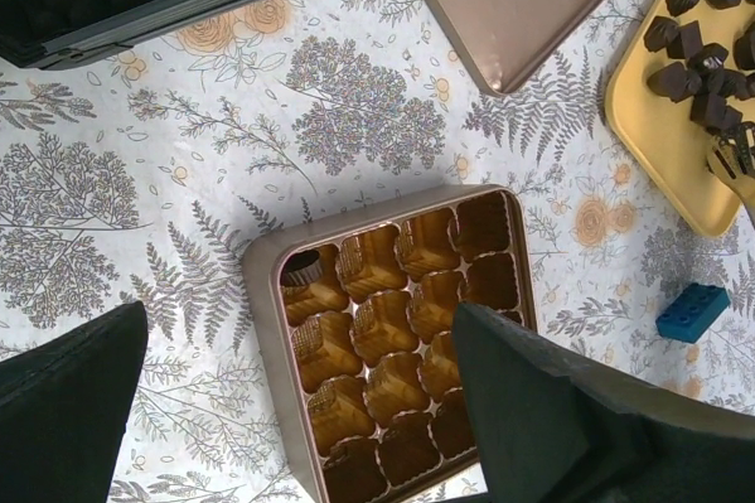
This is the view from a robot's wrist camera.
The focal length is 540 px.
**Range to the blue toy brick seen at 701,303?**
about 51.4 cm

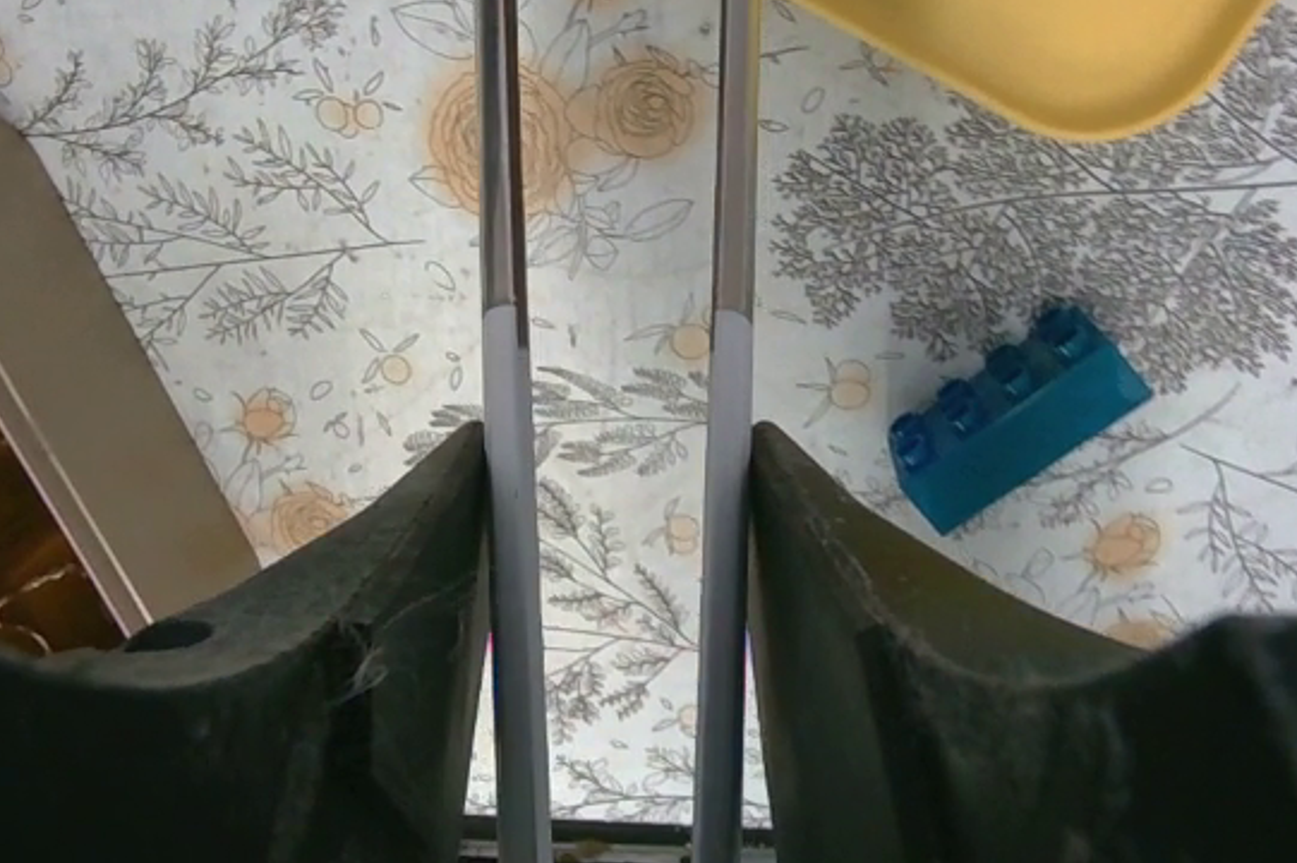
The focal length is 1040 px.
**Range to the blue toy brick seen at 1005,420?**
about 26.0 cm

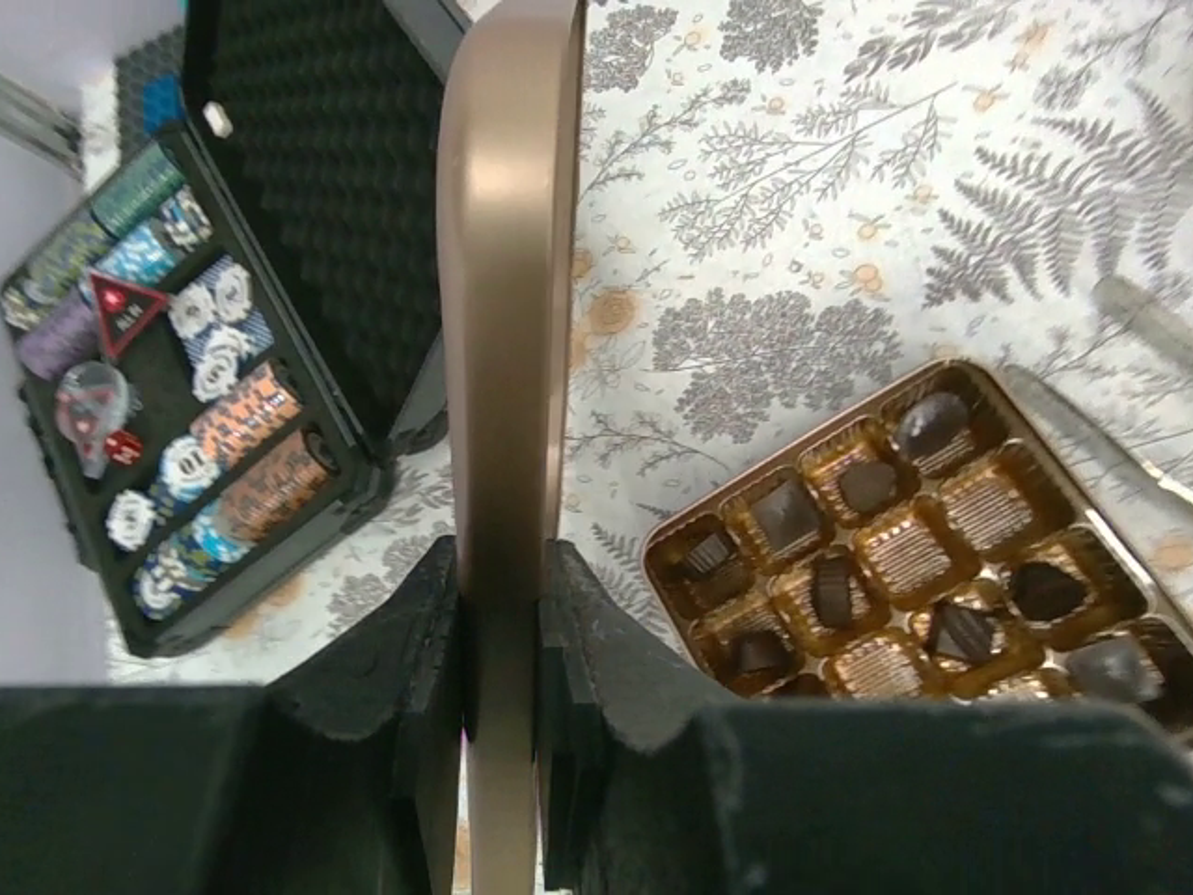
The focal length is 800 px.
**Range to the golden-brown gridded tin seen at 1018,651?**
about 36.1 cm

